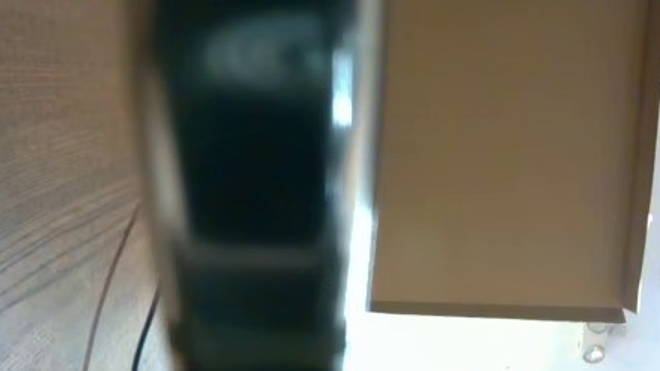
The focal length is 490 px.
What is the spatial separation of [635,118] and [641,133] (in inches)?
1.33

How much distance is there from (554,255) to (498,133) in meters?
0.279

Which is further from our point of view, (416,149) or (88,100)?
(416,149)

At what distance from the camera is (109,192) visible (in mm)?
310

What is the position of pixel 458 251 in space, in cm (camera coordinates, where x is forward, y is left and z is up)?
(97.3, -25.1, -12.9)

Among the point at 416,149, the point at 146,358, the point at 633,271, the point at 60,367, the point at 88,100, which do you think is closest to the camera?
the point at 60,367

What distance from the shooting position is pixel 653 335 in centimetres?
286.6

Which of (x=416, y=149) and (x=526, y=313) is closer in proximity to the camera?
(x=416, y=149)

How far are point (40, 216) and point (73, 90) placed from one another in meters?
0.079

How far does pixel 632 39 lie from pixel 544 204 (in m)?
0.314

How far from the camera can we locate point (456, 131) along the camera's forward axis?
89.2cm

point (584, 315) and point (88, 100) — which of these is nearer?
point (88, 100)

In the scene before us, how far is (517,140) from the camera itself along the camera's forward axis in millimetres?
895

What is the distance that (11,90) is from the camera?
21.2 cm

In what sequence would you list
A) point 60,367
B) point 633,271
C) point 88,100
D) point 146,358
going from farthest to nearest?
1. point 633,271
2. point 146,358
3. point 88,100
4. point 60,367

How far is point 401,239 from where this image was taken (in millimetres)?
966

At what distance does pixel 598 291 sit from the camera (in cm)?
99.6

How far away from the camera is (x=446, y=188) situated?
92.8cm

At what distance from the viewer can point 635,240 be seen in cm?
95.0

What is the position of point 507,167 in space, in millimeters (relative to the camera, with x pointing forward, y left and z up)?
(913, -324, 33)

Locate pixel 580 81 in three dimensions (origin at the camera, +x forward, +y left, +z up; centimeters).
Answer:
(85.7, -42.8, 17.9)

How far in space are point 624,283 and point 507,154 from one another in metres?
0.368

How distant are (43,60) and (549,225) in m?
0.918
